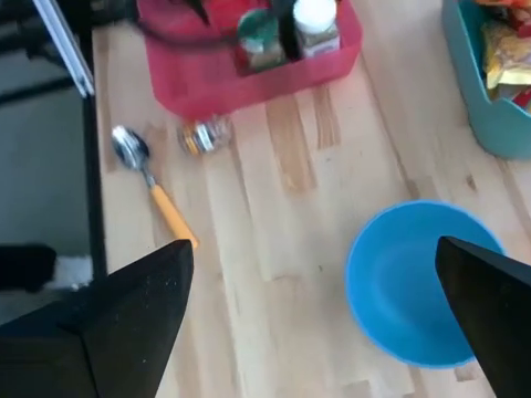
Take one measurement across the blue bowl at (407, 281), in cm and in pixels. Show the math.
Real size: about 14.8 cm
Edge pixels: (397, 358), (440, 203)
Size in the image = sqrt((440 - 397)^2 + (358 - 203)^2) = 161 px
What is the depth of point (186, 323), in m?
0.411
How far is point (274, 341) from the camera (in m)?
0.395
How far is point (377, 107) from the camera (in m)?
0.455
